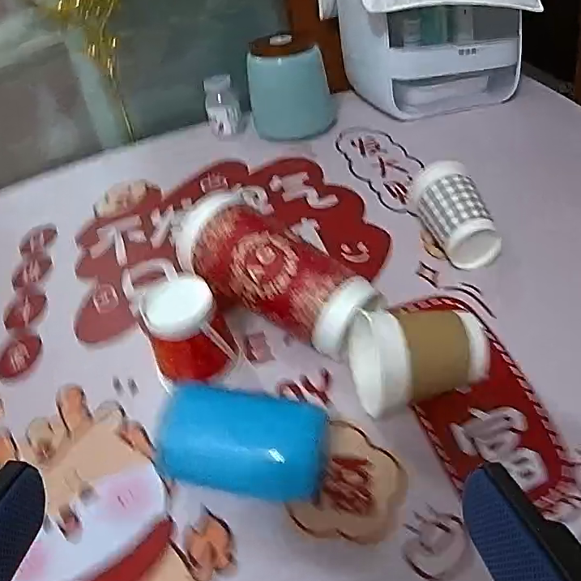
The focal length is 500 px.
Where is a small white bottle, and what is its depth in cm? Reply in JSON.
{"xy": [225, 118], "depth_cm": 67.5}
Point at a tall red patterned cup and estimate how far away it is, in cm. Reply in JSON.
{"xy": [252, 261], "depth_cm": 38.8}
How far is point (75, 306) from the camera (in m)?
0.500
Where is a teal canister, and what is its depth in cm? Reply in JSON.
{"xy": [292, 103], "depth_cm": 61.2}
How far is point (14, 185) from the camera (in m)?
0.785
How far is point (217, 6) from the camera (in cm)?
66.2
